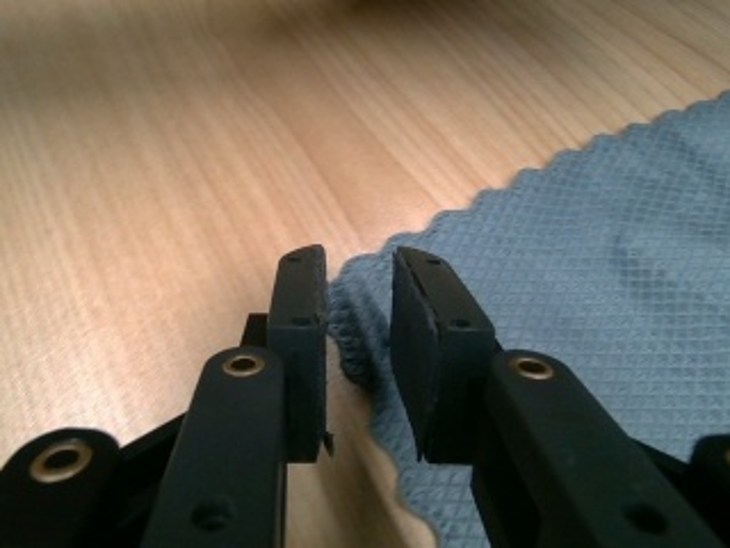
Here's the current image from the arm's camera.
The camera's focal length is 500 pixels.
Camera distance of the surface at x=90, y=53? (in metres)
0.148 metres.
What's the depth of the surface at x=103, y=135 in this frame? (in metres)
0.133 metres.
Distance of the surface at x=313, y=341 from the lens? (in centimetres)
7.0 centimetres.
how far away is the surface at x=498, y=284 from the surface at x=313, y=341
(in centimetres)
6.6 centimetres.
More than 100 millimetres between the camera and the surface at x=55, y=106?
Yes.
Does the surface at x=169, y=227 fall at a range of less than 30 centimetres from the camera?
Yes.
